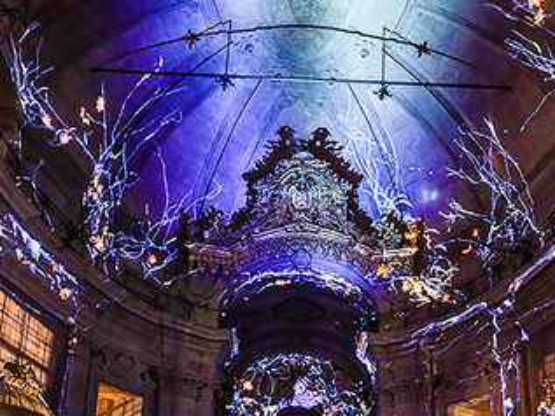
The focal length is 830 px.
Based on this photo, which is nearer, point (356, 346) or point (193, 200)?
point (193, 200)

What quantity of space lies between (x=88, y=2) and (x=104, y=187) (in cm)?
438

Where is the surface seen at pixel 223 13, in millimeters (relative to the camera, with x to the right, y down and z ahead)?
(-1166, -4235, 18175)

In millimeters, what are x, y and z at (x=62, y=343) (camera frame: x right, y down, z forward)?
(-4274, 2703, 16775)

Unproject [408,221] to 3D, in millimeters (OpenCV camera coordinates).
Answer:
(3343, 335, 21061)

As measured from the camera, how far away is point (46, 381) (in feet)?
52.7

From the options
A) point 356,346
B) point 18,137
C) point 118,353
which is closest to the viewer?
point 18,137

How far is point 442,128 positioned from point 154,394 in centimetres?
914

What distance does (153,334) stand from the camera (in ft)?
65.4

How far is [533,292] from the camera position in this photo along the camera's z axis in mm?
16365

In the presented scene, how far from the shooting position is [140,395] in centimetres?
1926

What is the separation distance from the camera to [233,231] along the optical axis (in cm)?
2130

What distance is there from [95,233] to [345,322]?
1083cm

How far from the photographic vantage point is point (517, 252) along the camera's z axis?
15.8 metres

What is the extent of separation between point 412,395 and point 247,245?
5.50 meters

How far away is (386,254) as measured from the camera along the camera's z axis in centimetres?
2103

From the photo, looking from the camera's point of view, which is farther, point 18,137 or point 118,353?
point 118,353

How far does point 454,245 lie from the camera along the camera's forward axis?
20133 mm

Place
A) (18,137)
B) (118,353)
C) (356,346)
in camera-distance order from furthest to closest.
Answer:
(356,346)
(118,353)
(18,137)

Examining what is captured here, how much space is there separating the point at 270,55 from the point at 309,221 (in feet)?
14.2

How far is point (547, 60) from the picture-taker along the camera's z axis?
15840mm

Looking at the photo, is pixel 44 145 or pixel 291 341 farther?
pixel 291 341

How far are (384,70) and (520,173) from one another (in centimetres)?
401
